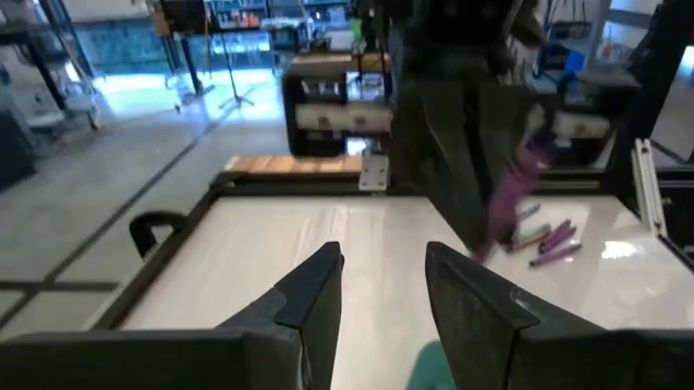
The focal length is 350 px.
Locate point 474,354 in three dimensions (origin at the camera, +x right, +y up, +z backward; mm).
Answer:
(27, -33, -73)

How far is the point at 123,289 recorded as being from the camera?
1.572ft

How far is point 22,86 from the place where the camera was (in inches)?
131.59

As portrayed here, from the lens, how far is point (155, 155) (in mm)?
2873

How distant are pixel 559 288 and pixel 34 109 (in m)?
4.568

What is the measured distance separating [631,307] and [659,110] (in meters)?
0.293

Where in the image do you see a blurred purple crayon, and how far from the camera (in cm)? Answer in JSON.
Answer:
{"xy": [507, 206], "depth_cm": 12.5}

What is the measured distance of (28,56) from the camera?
325.9 centimetres

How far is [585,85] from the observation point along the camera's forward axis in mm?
193

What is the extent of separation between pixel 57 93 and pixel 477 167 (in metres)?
4.495

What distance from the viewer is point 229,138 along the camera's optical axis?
309.5cm

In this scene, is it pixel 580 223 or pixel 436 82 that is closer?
pixel 436 82

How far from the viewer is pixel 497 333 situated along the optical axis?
63 millimetres

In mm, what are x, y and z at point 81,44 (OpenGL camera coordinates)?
(-2908, 1651, -3863)

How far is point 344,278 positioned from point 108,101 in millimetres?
4546

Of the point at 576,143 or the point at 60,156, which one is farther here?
the point at 60,156

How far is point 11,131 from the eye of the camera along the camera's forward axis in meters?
2.479
